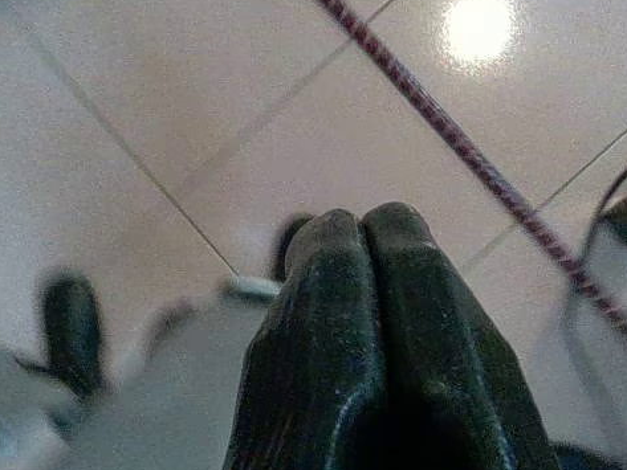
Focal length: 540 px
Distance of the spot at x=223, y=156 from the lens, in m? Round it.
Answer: Somewhere near 0.65 meters.
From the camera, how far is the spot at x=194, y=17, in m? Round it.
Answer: I'd say 0.63 meters.
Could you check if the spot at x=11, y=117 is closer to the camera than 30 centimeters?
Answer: nope
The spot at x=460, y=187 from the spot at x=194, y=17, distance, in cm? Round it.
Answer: Straight line: 39 centimeters.
